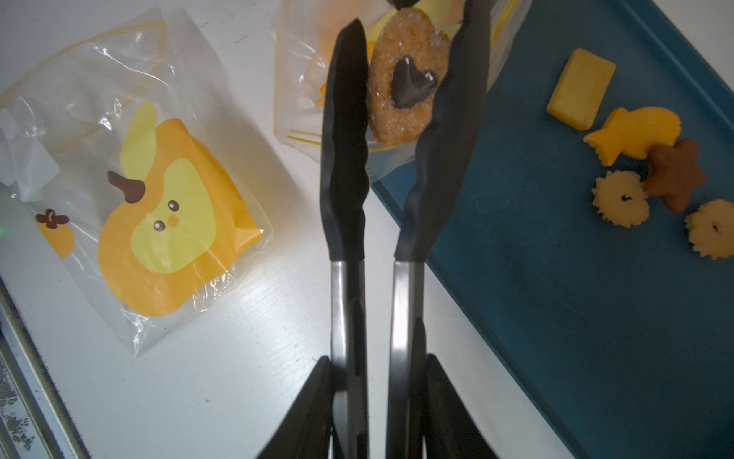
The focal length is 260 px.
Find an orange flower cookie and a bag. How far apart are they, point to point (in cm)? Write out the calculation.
Orange flower cookie: at (620, 196), depth ≈ 20.3 cm
Bag: at (154, 225), depth ≈ 18.3 cm
Offset across the image ≈ 35.3 cm
Depth offset = 20.3 - 18.3 = 2.0 cm
Total distance = √(offset across the image² + depth offset²) = √(35.3² + 2.0²) = 35.4 cm
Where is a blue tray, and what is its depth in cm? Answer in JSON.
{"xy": [600, 308], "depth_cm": 20.5}
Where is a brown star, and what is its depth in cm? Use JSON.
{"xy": [676, 176], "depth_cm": 19.3}
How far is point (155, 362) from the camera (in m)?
0.209
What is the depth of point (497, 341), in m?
0.205
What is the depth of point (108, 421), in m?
0.206
